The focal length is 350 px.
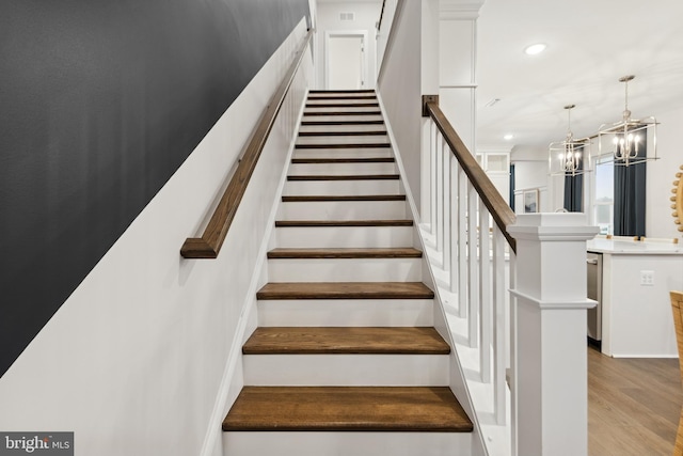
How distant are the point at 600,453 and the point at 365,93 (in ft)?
15.3

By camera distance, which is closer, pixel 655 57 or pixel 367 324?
pixel 367 324

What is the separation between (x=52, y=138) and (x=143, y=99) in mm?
314

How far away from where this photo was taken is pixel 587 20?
3.08 meters

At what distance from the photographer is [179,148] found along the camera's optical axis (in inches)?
40.4

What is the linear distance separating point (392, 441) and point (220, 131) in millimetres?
1345

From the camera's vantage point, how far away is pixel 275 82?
244 cm

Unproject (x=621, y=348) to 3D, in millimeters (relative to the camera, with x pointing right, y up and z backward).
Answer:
(2637, -1135, -3264)

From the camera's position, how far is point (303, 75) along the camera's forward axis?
438 centimetres

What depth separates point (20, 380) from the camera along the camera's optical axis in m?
0.55

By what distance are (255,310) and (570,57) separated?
4.24m

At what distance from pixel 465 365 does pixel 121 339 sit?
121 centimetres

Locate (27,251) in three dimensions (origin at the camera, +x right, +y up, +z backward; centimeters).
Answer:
(-49, -4, -54)

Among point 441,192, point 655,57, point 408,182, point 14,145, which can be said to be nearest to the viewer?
point 14,145

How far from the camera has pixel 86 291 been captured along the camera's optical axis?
2.20 ft

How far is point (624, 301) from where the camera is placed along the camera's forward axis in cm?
328

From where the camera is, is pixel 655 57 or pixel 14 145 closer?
pixel 14 145

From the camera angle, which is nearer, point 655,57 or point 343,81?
point 655,57

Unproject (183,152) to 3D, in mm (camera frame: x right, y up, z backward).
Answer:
(-478, 229, -1046)

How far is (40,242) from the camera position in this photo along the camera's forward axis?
566 millimetres

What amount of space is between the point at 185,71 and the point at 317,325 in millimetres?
1257

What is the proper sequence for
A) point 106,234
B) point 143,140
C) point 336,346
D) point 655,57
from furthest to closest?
point 655,57 > point 336,346 > point 143,140 > point 106,234

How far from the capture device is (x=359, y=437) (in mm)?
1301
